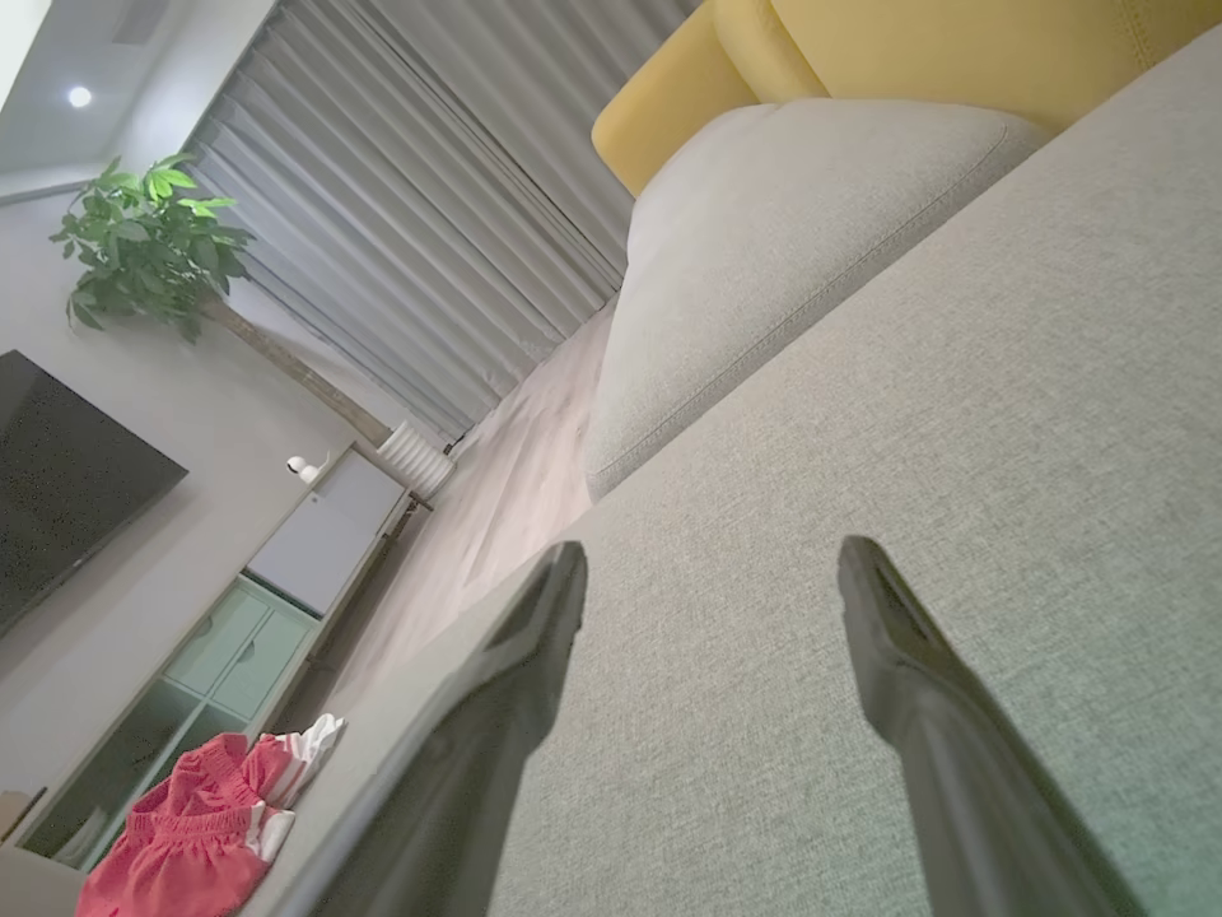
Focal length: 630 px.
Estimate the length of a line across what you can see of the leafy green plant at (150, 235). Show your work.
Actual span ≈ 70.2 cm
Edge pixels: (139, 316), (162, 160)
Apparent span = √((162 − 139)² + (316 − 160)²) = 158 px
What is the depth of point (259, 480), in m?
2.857
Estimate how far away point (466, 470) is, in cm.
319.6
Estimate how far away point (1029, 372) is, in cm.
22.6
